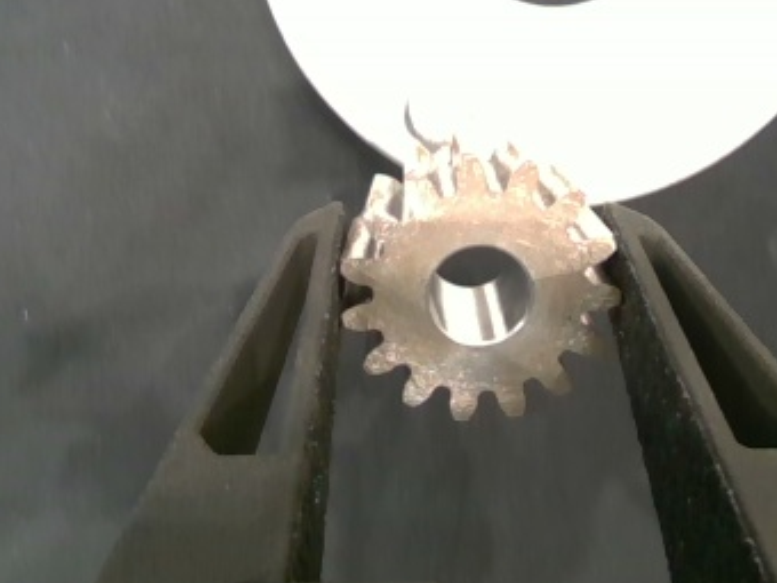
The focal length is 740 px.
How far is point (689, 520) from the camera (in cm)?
8.2
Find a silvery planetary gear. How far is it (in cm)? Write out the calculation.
Position in the image: (481, 241)
Endpoints: (353, 222), (598, 345)
Span in pixels = √((598 − 353)² + (345 − 222)²) = 274 px
Real span ≈ 4.1 cm
Distance = focal length × real span / span in pixels = 740 × 4.1 / 274 = 11.1 cm
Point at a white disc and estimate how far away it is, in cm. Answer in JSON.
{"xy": [629, 81], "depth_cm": 16.9}
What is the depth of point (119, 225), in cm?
18.8
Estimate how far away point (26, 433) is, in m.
0.203
